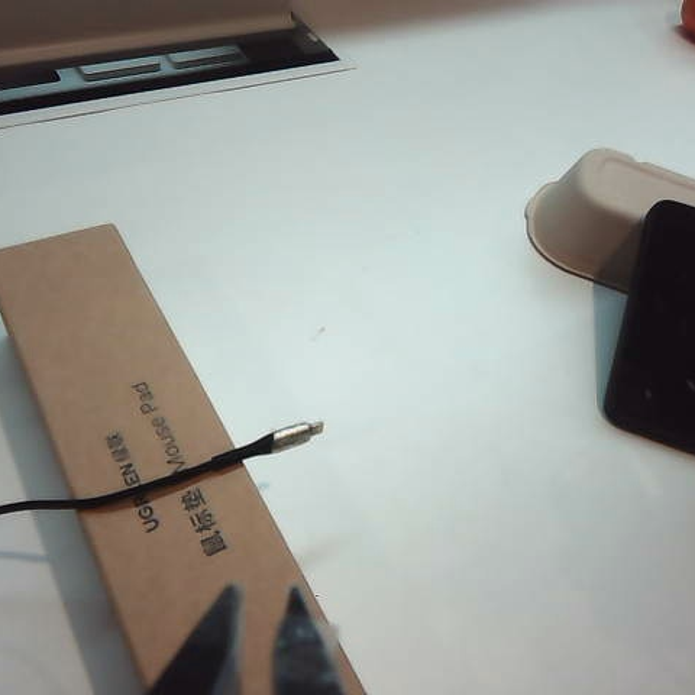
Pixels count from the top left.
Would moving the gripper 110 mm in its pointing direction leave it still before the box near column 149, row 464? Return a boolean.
True
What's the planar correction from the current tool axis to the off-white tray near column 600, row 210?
Right: 195 mm and down: 59 mm.
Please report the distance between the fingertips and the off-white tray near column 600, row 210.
Approx. 436 mm.
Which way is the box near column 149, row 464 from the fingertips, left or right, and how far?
Left: 64 mm.
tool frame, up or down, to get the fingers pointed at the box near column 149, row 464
Down.
